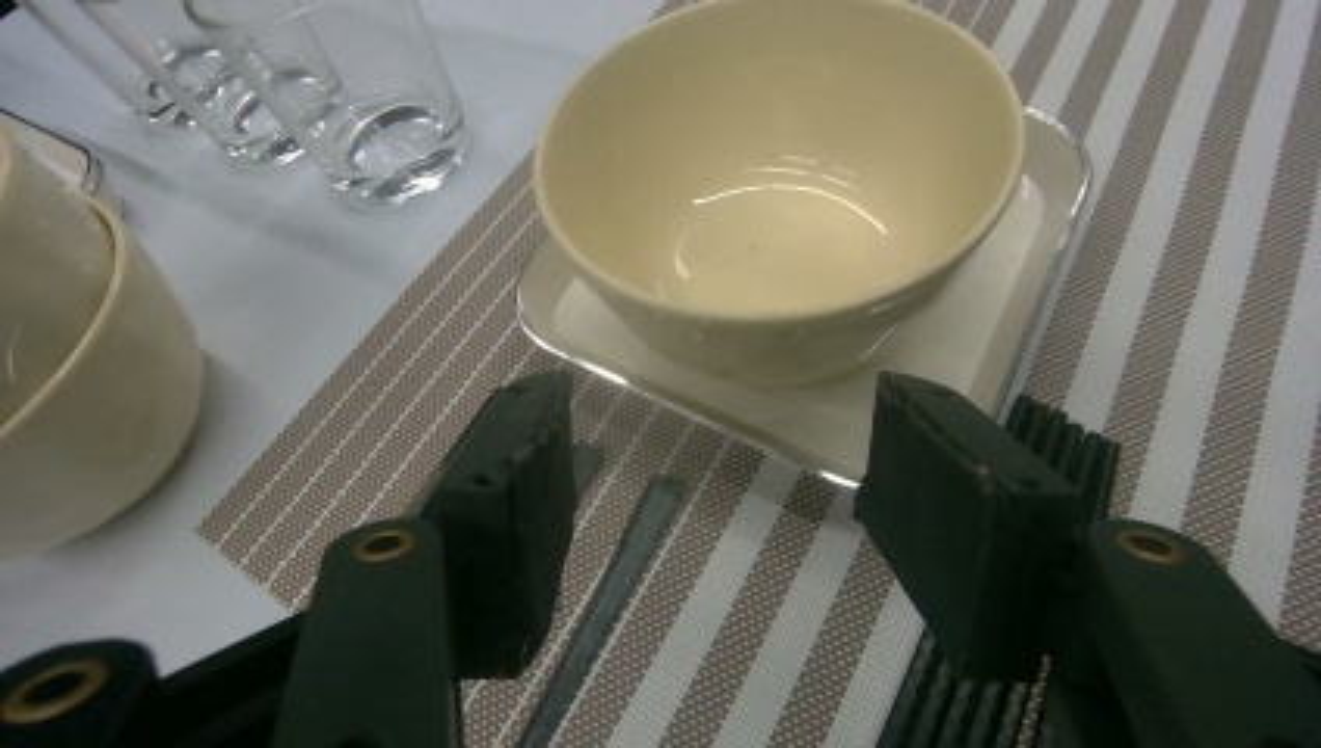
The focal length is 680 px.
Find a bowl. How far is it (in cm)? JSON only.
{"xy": [95, 437], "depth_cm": 18.7}
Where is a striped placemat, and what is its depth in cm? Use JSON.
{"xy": [758, 649], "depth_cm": 17.3}
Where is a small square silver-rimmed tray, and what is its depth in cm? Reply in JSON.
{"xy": [954, 344], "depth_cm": 20.8}
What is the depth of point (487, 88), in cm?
31.6
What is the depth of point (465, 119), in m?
0.30
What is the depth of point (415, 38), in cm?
24.7
